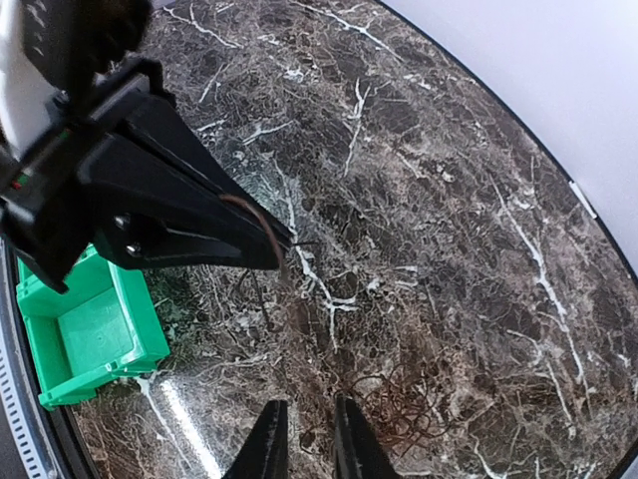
how far behind the spot at [500, 24], depth-wise, is the spot at [435, 31] in inches? 4.8 in.
Need depth of the spot at [500, 181] from the camera. (Unit: inches) 15.1 in.
Tell which is farther away: the spot at [469, 92] or the spot at [92, 274]. The spot at [469, 92].
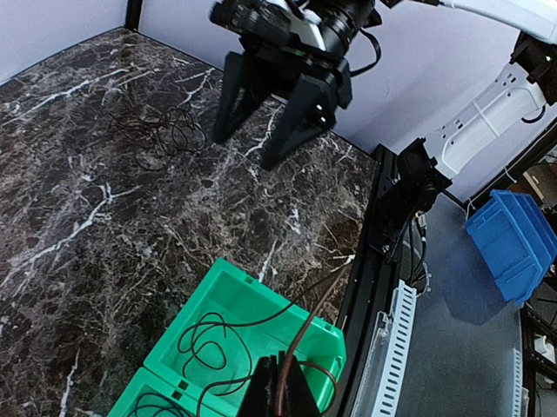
Need depth of the spot at [181, 239] from the camera. (Unit: inches) 13.8 in.
Tell which is farther away: the spot at [174, 15] or the spot at [83, 97]. The spot at [174, 15].
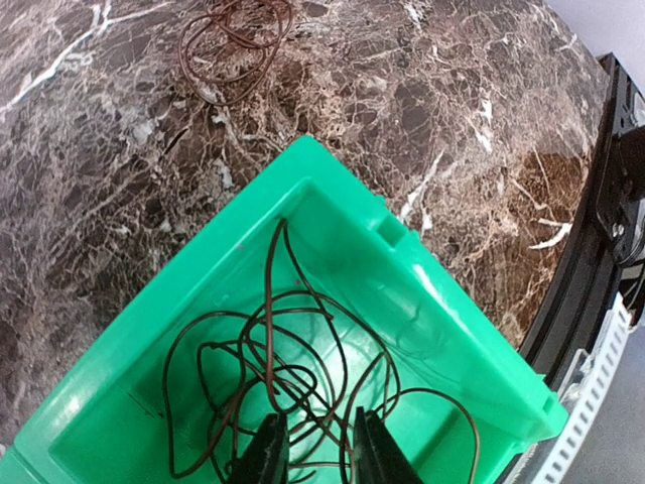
Need depth of the spot at [221, 163] from the camera. (Unit: inches) 6.4 in.
Tell which is farther away: the spot at [159, 250] or the spot at [572, 424]. The spot at [572, 424].
